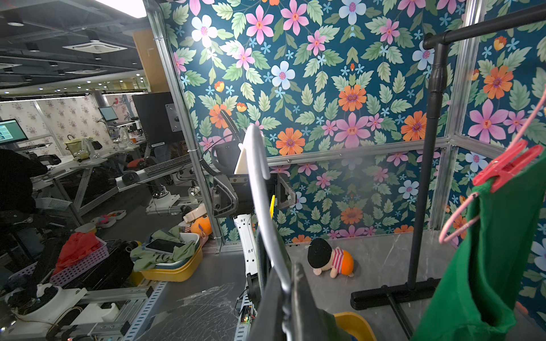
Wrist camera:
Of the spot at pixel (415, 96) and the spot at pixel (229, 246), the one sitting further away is the spot at pixel (229, 246).
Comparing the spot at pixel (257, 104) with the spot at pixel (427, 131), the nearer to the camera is the spot at pixel (427, 131).
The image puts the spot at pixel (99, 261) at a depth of 120.0cm.
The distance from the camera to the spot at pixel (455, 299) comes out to 29.1cm.
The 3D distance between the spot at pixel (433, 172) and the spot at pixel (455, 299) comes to 66.8cm.
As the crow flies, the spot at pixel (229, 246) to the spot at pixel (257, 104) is 65.1cm.
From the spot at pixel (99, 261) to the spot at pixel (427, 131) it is 178.3cm.
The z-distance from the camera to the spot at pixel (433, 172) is 81.4cm.
